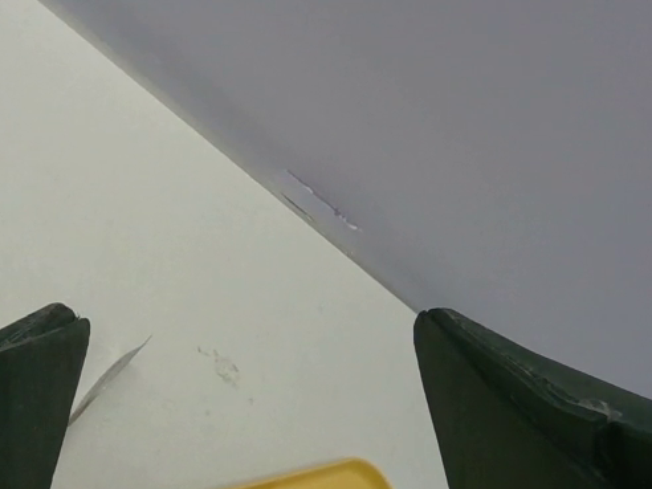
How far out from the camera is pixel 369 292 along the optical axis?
576mm

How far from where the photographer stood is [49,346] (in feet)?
0.389

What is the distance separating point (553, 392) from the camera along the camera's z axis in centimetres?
9.2

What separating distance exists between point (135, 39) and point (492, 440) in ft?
1.667

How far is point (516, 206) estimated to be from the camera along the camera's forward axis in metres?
0.572

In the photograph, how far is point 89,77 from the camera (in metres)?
0.454

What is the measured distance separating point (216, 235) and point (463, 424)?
36.1 centimetres

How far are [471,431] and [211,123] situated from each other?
0.474 metres

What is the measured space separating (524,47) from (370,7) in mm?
126

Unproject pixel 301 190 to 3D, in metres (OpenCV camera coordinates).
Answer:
(-0.026, -0.055, 0.590)

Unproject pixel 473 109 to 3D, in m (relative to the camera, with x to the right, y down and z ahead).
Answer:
(0.127, -0.118, 0.517)

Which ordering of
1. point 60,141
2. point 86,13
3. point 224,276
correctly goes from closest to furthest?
point 60,141 → point 224,276 → point 86,13

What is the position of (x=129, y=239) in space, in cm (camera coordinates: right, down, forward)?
(-13.8, -0.4, 39.2)

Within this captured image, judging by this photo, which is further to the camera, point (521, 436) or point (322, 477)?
point (322, 477)

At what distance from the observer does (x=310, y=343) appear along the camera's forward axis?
47.1 cm

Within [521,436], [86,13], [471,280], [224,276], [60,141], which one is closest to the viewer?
[521,436]

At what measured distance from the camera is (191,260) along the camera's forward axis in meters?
0.424

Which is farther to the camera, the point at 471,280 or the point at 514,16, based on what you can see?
the point at 471,280

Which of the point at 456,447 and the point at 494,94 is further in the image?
the point at 494,94

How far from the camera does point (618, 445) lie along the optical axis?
0.072 m

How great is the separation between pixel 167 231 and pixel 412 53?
0.828 feet

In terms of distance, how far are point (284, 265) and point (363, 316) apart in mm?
97

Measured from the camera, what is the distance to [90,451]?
0.962 feet
